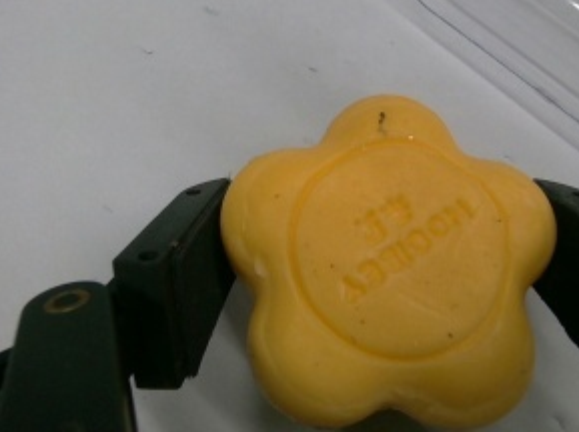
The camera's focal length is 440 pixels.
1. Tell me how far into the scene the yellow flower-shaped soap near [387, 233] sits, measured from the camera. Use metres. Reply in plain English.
The yellow flower-shaped soap near [387, 233] appears at a camera distance of 0.065 metres.
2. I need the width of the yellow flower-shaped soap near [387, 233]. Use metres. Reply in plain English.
The estimated width of the yellow flower-shaped soap near [387, 233] is 0.053 metres.
